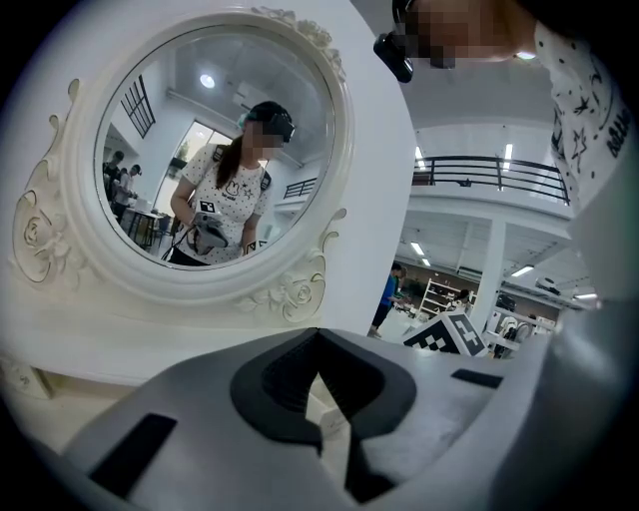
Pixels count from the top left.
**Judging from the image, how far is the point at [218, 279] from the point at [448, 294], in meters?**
7.02 meters

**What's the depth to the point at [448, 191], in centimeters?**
201 centimeters

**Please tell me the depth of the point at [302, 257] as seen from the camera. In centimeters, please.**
31 centimeters

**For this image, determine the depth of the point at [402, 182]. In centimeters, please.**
70 centimeters

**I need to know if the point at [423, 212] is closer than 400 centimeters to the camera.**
yes

